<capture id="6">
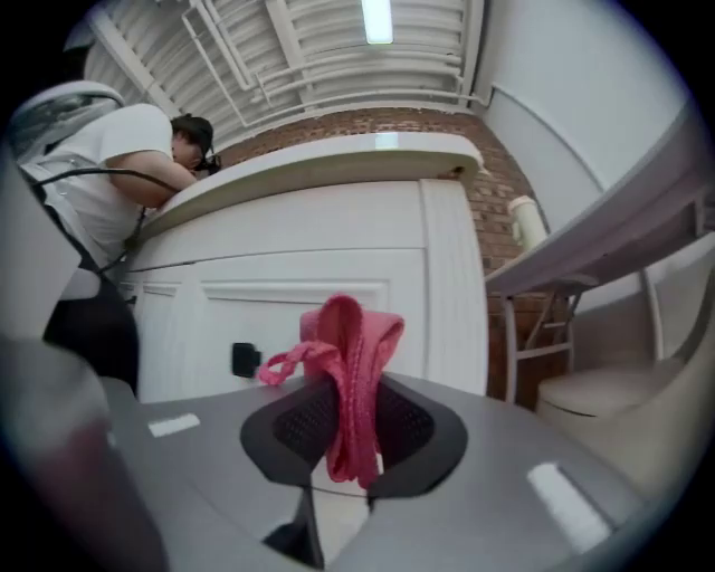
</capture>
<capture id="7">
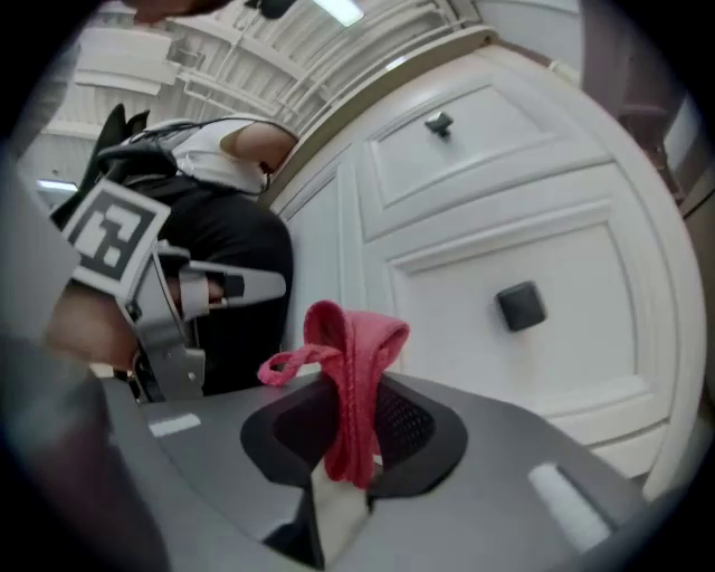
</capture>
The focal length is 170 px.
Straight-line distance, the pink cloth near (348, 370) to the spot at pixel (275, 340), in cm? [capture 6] approximately 8.5 centimeters
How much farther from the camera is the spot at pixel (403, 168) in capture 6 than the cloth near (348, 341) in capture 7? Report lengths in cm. 6.7 centimeters
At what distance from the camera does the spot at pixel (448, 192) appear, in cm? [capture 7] approximately 14.2 centimeters
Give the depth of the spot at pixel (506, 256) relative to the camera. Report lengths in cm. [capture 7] approximately 10.7 centimeters
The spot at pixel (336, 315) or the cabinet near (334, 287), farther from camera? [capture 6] the cabinet near (334, 287)
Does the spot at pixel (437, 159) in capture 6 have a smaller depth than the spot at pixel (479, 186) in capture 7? no
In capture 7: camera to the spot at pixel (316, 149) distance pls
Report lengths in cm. approximately 34.4 centimeters
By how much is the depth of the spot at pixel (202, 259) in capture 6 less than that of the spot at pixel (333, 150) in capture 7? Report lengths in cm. 11.3 centimeters
